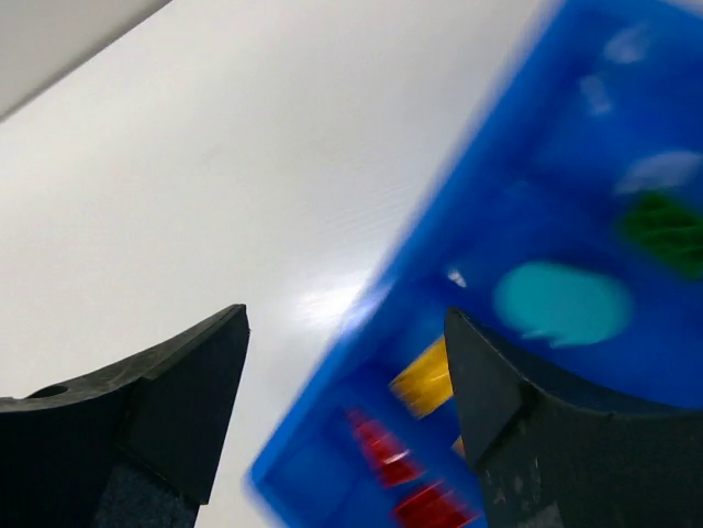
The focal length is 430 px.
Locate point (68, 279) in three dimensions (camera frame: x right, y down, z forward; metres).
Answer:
(-0.324, 0.021, 0.472)

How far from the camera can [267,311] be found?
365 millimetres

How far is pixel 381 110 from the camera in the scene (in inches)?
12.20

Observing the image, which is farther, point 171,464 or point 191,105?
point 191,105

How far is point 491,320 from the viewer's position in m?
0.28

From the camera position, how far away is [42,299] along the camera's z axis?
49.6cm

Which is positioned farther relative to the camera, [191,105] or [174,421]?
[191,105]

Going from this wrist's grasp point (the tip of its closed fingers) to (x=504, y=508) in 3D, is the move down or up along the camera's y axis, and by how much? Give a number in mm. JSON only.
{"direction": "down", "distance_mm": 32}

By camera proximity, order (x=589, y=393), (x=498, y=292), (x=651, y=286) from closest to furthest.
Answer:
(x=589, y=393)
(x=651, y=286)
(x=498, y=292)

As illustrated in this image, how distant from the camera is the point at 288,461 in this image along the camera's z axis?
31.3 centimetres

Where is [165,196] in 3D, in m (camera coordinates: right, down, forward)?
(-0.184, -0.060, 0.402)

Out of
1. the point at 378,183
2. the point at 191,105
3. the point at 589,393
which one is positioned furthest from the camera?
the point at 191,105

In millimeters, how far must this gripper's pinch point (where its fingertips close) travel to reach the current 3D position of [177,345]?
59

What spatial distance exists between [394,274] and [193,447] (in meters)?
0.14

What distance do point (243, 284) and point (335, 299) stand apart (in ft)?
0.30

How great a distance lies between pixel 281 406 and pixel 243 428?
0.05 m

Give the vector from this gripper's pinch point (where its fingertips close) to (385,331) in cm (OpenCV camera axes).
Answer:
(2.3, 3.1, 15.5)

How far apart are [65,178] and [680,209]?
1.791 ft

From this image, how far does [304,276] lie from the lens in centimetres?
34.8

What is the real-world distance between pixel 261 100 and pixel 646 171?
0.911 feet

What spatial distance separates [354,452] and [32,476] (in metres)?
0.31

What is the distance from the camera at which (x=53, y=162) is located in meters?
0.47

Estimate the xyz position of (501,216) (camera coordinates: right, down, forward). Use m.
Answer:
(0.090, -0.029, 0.276)

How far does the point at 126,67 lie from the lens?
16.13 inches

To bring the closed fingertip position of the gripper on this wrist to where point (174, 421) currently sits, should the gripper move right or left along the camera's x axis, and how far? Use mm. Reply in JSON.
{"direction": "left", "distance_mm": 35}

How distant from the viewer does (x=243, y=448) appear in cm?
38.9

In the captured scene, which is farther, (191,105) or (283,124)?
(191,105)
